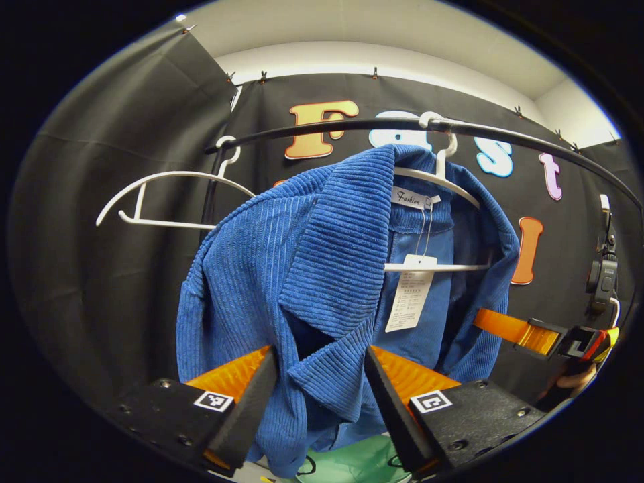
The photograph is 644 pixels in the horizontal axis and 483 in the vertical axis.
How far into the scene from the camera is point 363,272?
0.392 feet

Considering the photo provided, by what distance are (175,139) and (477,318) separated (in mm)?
950

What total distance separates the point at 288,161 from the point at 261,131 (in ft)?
0.798

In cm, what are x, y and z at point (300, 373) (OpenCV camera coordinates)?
(-1.3, 9.2, 10.7)

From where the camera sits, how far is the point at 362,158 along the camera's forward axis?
133 millimetres

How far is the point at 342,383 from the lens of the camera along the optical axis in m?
0.116

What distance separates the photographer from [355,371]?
120 millimetres

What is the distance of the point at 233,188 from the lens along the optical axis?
2.678 ft

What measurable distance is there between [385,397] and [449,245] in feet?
0.567

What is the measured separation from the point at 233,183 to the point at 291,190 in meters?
0.270

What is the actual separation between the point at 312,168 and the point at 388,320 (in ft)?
2.132

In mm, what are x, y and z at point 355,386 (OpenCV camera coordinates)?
(24, 118, 120)

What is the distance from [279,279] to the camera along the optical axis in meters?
0.121

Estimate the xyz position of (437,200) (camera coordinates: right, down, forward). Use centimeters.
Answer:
(10.8, -4.4, 17.7)

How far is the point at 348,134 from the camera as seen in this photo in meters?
0.676

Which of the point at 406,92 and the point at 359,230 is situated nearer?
the point at 359,230

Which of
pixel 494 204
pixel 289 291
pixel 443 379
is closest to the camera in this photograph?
pixel 443 379

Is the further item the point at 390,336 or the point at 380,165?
the point at 390,336

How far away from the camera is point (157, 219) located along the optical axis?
0.543 m

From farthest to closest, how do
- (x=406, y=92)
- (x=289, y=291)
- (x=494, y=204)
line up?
1. (x=406, y=92)
2. (x=494, y=204)
3. (x=289, y=291)

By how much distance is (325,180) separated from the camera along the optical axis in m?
0.140

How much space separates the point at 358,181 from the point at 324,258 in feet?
0.191

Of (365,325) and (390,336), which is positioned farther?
(390,336)
